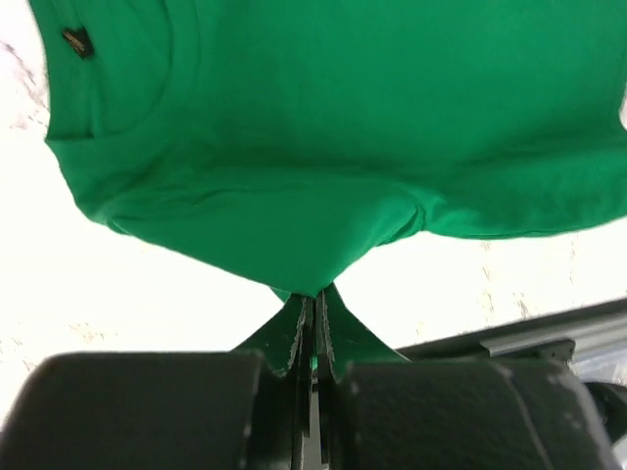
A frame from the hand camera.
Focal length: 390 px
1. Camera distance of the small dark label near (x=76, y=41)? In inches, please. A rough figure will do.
9 in.
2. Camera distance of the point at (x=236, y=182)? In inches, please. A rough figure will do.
11 in.
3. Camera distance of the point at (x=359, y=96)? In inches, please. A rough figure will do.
13 in.
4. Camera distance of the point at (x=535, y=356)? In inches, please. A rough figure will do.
22 in.
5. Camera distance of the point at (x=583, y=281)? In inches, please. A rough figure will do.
22 in.
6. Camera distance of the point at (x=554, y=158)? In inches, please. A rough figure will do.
15 in.
